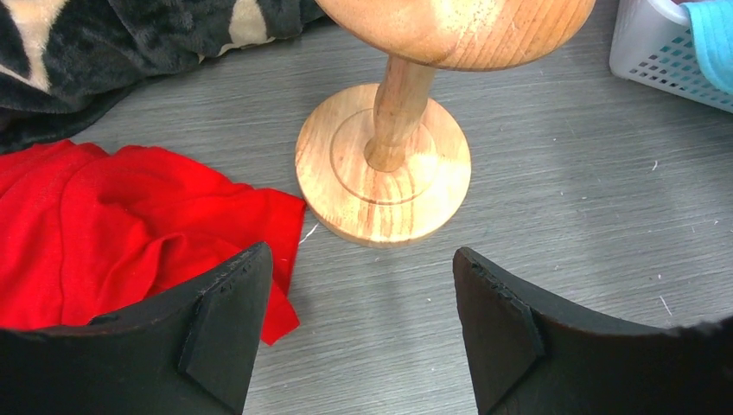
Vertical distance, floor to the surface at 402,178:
2.7 centimeters.
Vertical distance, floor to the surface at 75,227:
6.1 centimeters.
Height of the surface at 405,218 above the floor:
2.2 centimeters.
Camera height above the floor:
30.8 centimeters.
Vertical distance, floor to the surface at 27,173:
6.2 centimeters.
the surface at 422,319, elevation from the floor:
0.0 centimeters.
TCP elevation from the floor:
16.1 centimeters.
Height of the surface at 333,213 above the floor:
2.1 centimeters.
